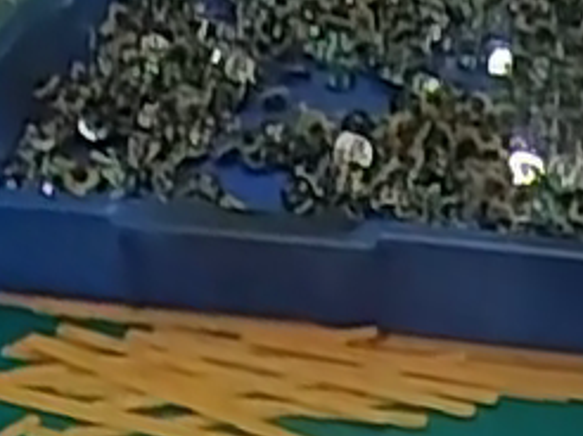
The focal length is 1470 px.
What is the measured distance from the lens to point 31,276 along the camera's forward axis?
52.6cm

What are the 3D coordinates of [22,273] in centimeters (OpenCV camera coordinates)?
(-9.5, 2.0, 52.6)

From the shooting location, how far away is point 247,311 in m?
0.51

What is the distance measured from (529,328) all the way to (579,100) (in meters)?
0.16

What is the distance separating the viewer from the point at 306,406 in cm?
46.7

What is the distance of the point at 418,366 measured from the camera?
1.572 ft

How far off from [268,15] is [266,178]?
0.14m

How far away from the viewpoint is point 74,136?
0.61 metres

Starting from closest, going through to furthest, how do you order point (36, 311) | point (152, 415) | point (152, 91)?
1. point (152, 415)
2. point (36, 311)
3. point (152, 91)

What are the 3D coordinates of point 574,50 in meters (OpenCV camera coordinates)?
(0.125, -0.074, 0.648)

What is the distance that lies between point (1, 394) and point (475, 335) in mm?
158

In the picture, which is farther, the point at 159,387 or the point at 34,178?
the point at 34,178

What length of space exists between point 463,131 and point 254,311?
0.427 ft

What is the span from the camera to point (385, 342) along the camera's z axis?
49.2 cm

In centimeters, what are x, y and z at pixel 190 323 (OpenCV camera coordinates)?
(-3.5, 3.6, 50.9)

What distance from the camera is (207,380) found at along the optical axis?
48.0 cm

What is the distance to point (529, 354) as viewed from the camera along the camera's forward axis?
0.48 meters

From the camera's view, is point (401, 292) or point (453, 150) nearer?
point (401, 292)

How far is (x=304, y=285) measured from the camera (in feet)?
1.61

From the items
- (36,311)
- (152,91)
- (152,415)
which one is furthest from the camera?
(152,91)

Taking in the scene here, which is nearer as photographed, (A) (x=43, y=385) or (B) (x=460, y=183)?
(A) (x=43, y=385)

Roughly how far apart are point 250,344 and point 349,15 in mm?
250

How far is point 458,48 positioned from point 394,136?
4.10 inches
